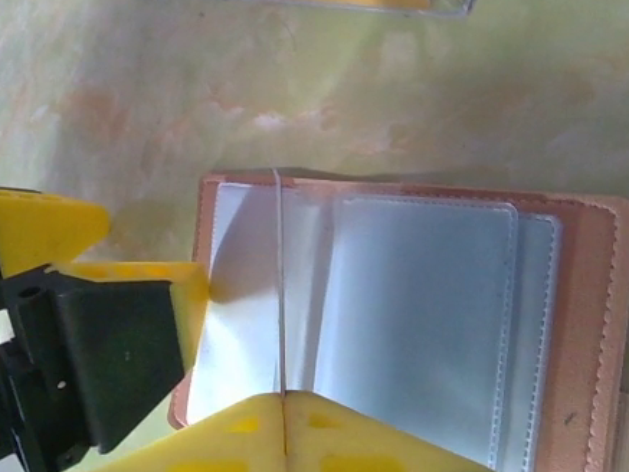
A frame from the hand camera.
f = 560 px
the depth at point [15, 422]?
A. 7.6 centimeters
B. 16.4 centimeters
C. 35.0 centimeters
B.
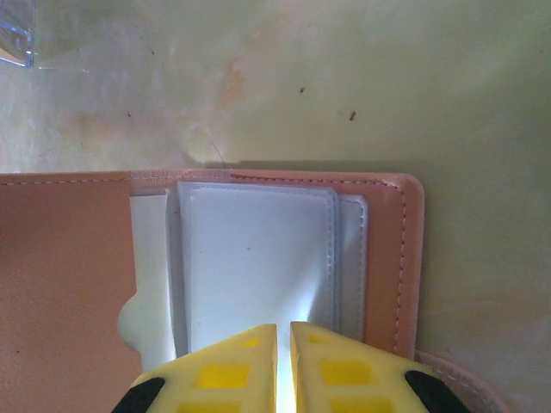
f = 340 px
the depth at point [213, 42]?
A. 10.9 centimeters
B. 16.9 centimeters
A.
